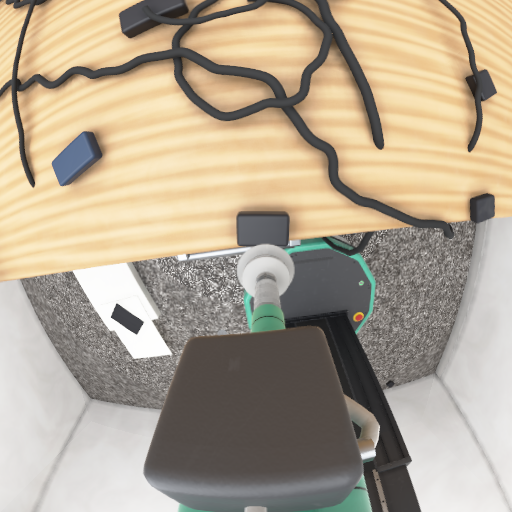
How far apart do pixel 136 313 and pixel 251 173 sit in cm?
117.2

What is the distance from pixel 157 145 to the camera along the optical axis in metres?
0.298

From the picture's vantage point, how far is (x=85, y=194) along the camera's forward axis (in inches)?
12.67

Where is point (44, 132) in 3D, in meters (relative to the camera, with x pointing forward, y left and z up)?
(0.276, 0.373, 0.218)

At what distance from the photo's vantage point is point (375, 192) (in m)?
0.319

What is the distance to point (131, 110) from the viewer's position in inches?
10.91

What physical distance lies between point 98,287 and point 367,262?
143.8 cm

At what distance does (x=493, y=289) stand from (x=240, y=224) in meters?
1.560

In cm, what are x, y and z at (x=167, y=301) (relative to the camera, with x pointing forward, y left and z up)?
(123.5, 47.4, -24.3)

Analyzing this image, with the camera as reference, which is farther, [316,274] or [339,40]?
[316,274]

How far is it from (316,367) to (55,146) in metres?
0.479

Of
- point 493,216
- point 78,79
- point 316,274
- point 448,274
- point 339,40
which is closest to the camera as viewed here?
point 339,40

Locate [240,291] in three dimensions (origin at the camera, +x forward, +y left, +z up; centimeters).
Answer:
(120.4, 7.7, -17.6)

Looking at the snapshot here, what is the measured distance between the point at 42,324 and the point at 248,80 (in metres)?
2.167

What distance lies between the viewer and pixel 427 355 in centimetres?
141.4

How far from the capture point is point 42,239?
1.149ft

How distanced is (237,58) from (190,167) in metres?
0.169

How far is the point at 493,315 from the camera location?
929 millimetres

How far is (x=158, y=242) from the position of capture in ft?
1.154

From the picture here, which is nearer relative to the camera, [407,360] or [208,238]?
[208,238]

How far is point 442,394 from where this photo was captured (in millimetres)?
1295

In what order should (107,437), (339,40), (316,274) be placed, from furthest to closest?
(107,437) → (316,274) → (339,40)
